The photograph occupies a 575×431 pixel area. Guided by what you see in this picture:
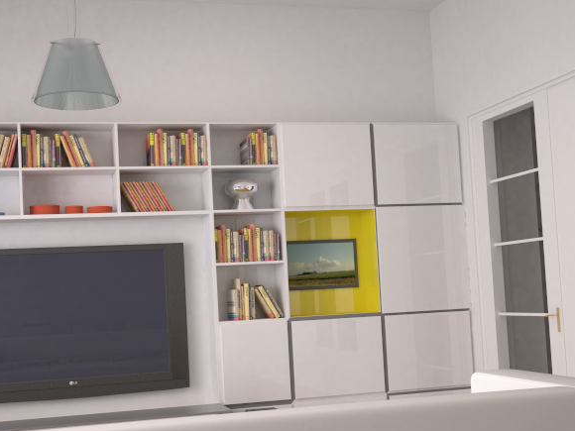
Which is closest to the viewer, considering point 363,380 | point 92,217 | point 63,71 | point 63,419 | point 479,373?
point 479,373

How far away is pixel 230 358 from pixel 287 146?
163cm

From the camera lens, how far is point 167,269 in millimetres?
6470

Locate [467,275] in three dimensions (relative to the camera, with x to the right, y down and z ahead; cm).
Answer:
(141, 48, 691)

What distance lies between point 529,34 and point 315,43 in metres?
1.82

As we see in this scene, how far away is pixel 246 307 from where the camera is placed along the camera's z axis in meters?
6.45

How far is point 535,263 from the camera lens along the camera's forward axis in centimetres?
692

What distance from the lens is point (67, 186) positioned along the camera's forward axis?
6403mm

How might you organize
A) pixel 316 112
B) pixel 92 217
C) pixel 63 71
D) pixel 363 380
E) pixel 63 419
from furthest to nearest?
pixel 316 112 > pixel 363 380 > pixel 92 217 > pixel 63 419 > pixel 63 71

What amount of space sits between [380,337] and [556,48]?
7.97 feet

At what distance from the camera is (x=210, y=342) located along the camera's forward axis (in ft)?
21.4

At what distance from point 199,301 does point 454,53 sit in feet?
9.25

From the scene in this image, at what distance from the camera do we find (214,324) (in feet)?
20.8

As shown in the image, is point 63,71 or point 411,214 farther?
point 411,214

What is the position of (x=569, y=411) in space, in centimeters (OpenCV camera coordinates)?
(88, 61, 274)

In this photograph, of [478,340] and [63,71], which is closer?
[63,71]

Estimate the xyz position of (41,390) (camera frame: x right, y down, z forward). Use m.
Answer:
(-1.74, 1.24, 6.15)

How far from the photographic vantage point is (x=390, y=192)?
268 inches

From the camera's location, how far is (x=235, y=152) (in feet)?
22.3

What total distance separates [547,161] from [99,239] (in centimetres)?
319

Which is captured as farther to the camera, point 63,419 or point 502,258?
point 502,258

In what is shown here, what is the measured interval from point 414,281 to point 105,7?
3160 mm

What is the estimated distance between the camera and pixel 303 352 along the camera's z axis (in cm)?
648
